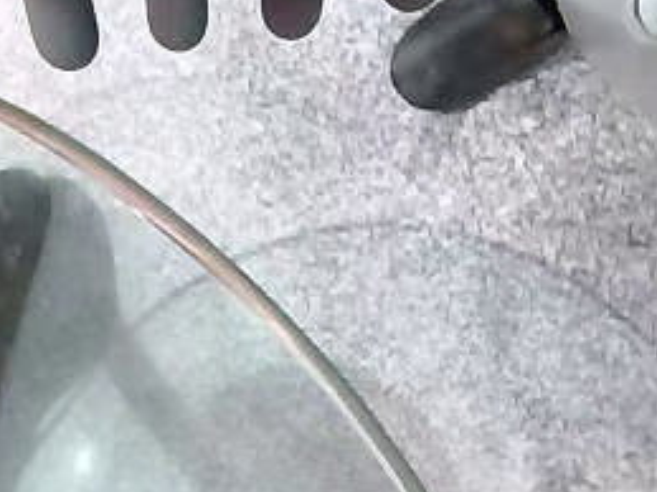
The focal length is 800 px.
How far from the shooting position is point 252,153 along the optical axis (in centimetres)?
61.7

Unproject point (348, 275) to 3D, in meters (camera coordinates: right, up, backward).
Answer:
(0.015, -0.023, -0.635)

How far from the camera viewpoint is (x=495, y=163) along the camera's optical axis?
23.42 inches

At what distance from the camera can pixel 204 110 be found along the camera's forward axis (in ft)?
2.01

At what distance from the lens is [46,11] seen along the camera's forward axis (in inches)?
5.38

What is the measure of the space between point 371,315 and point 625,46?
16.38 inches

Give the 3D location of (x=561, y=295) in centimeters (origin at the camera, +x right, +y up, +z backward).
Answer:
(16.6, -3.5, -61.6)

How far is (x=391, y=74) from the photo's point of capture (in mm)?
575

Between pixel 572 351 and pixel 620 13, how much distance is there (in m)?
0.42

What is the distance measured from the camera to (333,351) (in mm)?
655

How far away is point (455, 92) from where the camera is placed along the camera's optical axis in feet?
1.84

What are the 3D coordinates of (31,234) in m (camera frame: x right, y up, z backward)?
(-0.092, 0.003, -0.239)

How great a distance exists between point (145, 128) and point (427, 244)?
9.30 inches

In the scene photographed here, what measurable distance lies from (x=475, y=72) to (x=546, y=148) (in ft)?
0.26

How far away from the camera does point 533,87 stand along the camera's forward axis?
57.9 cm

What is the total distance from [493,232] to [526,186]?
0.04 m

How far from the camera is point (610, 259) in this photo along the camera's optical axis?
1.982ft
